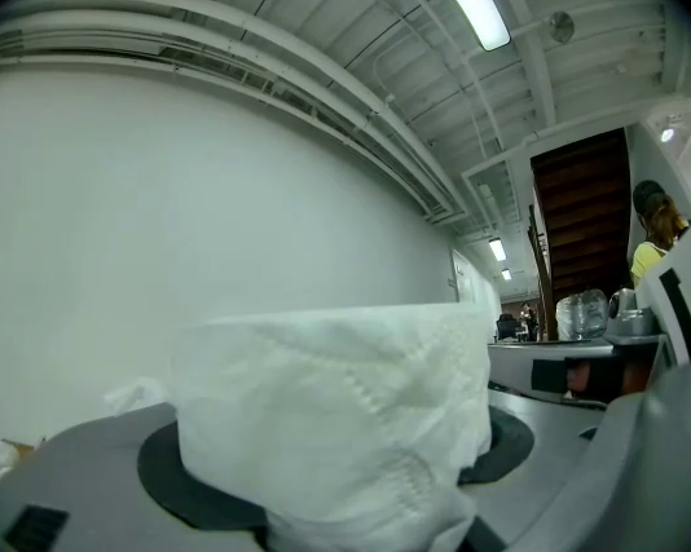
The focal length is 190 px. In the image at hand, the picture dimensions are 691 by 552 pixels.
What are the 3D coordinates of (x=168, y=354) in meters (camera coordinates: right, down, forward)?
(-0.624, 0.265, 0.515)

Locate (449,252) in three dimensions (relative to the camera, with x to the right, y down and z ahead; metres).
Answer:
(1.652, -0.390, 2.901)

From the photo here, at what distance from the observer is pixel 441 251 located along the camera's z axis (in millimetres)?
2610

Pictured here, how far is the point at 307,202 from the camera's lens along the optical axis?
3.575ft

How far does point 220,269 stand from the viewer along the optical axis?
27.85 inches

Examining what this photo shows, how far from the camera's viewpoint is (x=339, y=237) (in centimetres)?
122.1

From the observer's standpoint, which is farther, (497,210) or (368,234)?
(497,210)

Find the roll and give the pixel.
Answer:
(337, 447)

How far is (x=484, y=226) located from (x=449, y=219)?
1.090 metres

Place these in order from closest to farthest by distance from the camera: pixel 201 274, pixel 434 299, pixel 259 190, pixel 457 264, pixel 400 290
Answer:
pixel 201 274 → pixel 259 190 → pixel 400 290 → pixel 434 299 → pixel 457 264

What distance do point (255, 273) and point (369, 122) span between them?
1165 mm

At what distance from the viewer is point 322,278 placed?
1.066 m

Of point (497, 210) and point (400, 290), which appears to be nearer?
point (400, 290)

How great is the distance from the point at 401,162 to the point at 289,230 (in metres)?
1.112

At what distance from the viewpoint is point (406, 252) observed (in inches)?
72.28

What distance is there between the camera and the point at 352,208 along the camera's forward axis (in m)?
1.370

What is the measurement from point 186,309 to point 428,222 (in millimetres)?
2613

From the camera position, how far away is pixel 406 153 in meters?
1.409
